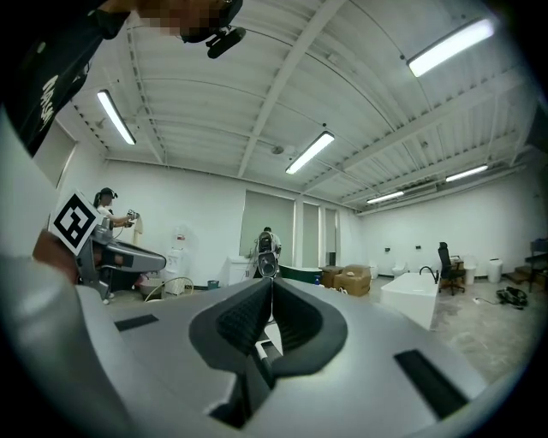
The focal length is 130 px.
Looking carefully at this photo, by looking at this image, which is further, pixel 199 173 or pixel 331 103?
pixel 199 173

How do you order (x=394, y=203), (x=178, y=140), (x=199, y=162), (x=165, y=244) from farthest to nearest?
(x=394, y=203), (x=199, y=162), (x=165, y=244), (x=178, y=140)

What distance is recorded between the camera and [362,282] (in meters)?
2.36

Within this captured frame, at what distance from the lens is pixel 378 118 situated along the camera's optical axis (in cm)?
127.3

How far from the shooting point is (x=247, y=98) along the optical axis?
129.6 centimetres

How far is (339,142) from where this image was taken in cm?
192.7

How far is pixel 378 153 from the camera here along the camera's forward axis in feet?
5.72

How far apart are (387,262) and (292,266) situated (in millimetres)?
3368

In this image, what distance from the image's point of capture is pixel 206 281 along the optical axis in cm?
241.3

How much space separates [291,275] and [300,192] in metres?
2.28

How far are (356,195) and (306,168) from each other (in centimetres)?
214.5

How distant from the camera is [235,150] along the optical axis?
91.68 inches

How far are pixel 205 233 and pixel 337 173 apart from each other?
3.20 metres

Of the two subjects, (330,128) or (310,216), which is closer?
(330,128)

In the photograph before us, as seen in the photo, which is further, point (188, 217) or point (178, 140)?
point (188, 217)

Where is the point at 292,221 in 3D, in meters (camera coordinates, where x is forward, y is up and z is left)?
(3.757, -0.163, -0.509)

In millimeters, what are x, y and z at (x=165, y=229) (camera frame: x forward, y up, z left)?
(2280, -305, 2368)

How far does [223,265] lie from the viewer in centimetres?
263.8

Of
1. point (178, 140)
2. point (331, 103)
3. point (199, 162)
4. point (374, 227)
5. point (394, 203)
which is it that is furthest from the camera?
point (374, 227)

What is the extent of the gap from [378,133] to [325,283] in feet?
11.02

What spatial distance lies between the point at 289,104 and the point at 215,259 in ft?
10.19

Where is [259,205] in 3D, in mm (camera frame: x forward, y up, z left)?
(3401, 265, 431)

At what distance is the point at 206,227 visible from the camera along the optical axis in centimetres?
266.6
